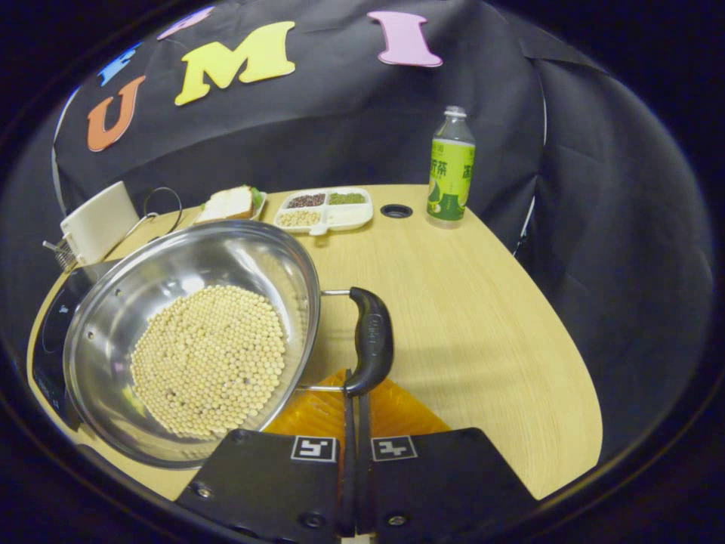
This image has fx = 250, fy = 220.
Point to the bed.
Bed not found.
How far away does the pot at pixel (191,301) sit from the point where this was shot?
8.6 inches.
